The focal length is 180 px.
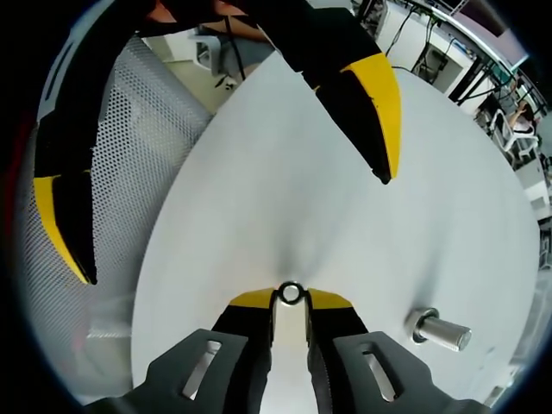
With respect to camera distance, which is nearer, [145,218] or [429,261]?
[429,261]

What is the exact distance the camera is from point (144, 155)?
0.130 metres

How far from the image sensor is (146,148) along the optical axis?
0.423 ft

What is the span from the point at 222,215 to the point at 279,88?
15.6 cm

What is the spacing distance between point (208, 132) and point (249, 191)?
0.083 metres

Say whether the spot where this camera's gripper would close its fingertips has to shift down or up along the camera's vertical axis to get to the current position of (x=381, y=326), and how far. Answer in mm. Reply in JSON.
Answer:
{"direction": "down", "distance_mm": 38}

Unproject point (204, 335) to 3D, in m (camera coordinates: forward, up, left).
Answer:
(0.055, -0.049, 0.030)

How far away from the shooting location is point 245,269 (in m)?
0.133

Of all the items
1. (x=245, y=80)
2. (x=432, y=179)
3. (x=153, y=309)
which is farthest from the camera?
(x=245, y=80)

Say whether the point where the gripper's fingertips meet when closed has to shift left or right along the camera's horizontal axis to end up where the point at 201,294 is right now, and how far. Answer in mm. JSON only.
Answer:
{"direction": "left", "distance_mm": 70}

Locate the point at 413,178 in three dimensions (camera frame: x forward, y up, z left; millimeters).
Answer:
(149, 32, -132)

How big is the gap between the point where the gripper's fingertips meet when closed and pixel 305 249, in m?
0.037

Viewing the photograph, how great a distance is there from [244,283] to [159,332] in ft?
0.364

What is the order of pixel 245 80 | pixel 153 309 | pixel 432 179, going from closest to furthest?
pixel 153 309 < pixel 432 179 < pixel 245 80

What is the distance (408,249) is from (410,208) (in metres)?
0.039

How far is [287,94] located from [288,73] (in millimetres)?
46

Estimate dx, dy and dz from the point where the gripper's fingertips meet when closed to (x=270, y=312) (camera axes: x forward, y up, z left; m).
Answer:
(-0.048, 0.014, 0.010)

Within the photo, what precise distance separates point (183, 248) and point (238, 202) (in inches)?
2.49

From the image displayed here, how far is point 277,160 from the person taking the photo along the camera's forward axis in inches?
6.07

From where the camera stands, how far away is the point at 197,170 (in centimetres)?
15.5

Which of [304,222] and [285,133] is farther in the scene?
[285,133]

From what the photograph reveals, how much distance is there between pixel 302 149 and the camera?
0.513 ft

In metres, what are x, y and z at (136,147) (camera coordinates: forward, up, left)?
(0.120, 0.058, 0.132)

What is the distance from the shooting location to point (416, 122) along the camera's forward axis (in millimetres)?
167

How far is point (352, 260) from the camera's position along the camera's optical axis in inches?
5.23

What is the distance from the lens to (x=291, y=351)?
116 mm
